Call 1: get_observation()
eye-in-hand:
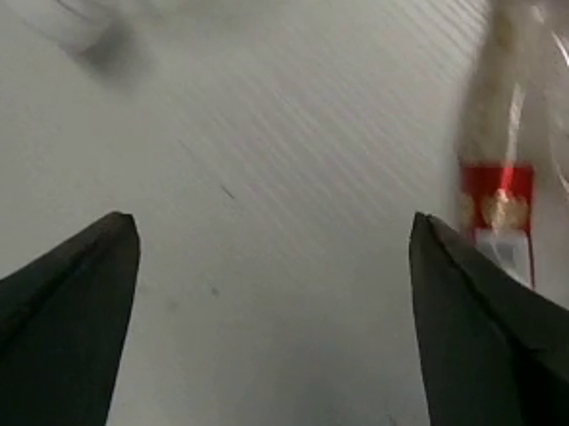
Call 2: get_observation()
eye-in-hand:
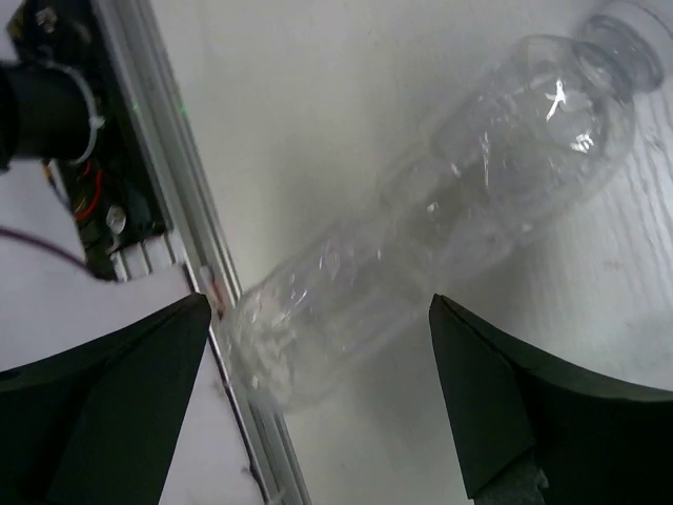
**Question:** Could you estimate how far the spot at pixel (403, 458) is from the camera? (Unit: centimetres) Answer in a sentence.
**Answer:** Measured from the camera, the spot at pixel (403, 458) is 23.5 cm away.

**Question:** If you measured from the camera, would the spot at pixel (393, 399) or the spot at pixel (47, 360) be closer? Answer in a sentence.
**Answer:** Comparing how far the spot at pixel (393, 399) and the spot at pixel (47, 360) are from the camera, the nearer is the spot at pixel (47, 360).

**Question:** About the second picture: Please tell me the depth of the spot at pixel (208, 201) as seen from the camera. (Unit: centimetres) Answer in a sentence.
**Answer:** The distance between the lens and the spot at pixel (208, 201) is 26.8 cm.

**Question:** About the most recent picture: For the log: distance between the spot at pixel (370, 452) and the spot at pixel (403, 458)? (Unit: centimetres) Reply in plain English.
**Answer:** Straight-line distance, the spot at pixel (370, 452) to the spot at pixel (403, 458): 2.1 cm.

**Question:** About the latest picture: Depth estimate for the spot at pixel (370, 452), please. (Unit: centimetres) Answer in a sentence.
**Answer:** The depth at the spot at pixel (370, 452) is 24.6 cm.

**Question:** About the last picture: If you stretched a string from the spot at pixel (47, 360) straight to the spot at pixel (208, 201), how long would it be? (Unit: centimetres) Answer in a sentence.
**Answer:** The real-world distance between the spot at pixel (47, 360) and the spot at pixel (208, 201) is approximately 19.2 cm.

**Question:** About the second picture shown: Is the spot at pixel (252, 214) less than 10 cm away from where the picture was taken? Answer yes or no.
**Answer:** no

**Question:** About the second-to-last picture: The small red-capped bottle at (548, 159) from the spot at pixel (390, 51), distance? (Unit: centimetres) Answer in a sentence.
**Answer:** The segment joining the small red-capped bottle at (548, 159) and the spot at pixel (390, 51) has a length of 8.0 cm.

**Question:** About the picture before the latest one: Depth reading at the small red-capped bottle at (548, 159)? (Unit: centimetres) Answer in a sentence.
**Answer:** Seen from the camera, the small red-capped bottle at (548, 159) lies at a depth of 23.1 cm.

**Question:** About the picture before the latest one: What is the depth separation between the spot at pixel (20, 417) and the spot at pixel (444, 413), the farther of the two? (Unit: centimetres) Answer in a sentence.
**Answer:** Behind the spot at pixel (20, 417), at a greater camera distance, sits the spot at pixel (444, 413), by 2.5 cm.

